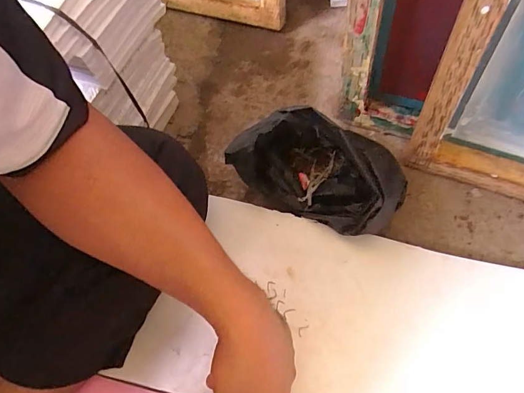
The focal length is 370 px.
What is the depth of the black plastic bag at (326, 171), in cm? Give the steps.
Edge pixels: (241, 131), (396, 212)
Real span ≈ 22.7 cm
Span in the image = sqrt((396 - 241)^2 + (212 - 131)^2) = 175 px
Distance from the camera = focal length * real span / span in the image = 370 * 22.7 / 175 = 48.0 cm
